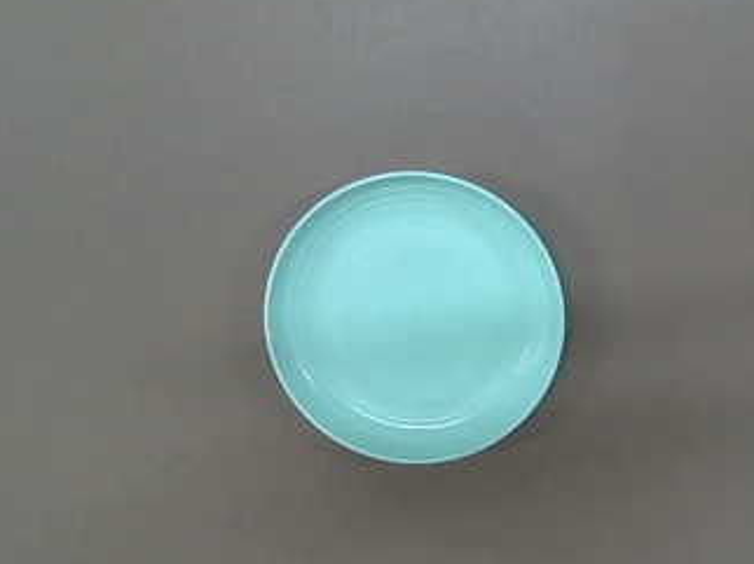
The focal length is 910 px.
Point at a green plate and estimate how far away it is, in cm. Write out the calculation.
Pixel: (415, 314)
Edges: (263, 318), (565, 318)
Apparent size = 565 - 263 = 302 px
Physical size ~ 19.9 cm
Depth = focal length * physical size / apparent size = 910 * 19.9 / 302 = 60.0 cm
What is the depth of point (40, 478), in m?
0.648
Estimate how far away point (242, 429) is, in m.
0.639
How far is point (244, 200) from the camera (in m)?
0.610
